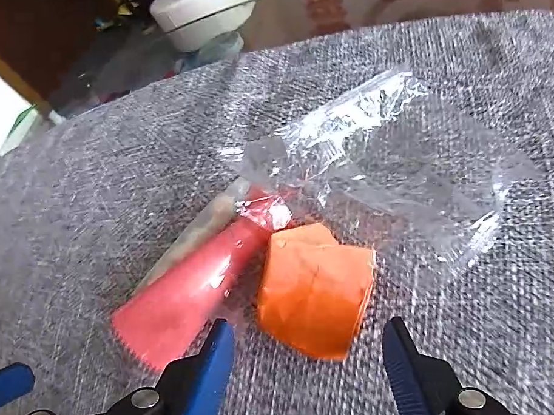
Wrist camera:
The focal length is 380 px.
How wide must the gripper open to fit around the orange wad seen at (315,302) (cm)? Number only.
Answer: 3.9
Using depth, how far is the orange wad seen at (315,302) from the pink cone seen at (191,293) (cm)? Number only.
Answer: 5.4
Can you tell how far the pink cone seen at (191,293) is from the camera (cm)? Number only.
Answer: 14.8
